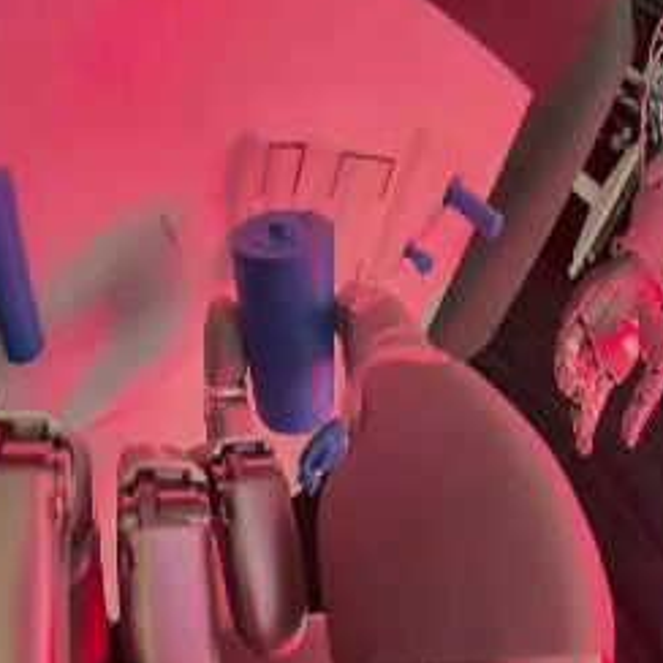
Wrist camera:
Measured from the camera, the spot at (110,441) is 15.7 cm away.
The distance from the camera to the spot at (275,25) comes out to 11.8 cm.
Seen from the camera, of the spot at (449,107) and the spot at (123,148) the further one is the spot at (449,107).
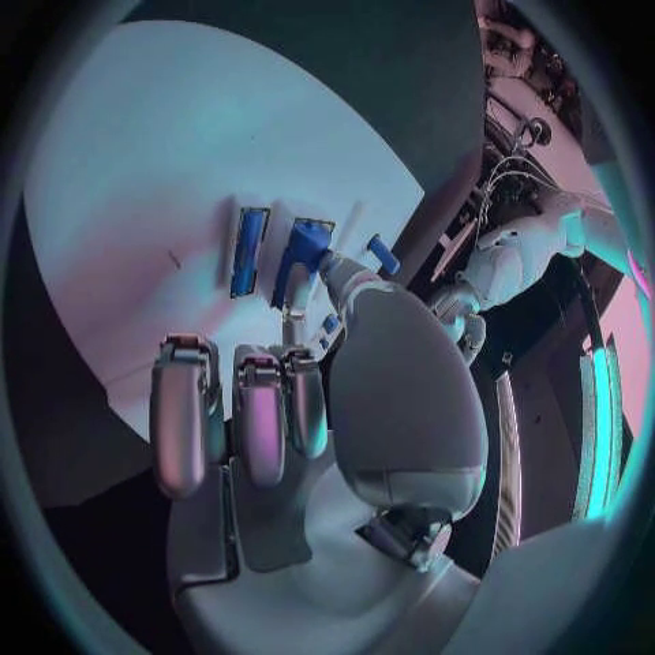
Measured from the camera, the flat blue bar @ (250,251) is 10.4 cm away.
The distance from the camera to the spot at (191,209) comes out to 7.4 cm.
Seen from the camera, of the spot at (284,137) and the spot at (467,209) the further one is the spot at (467,209).
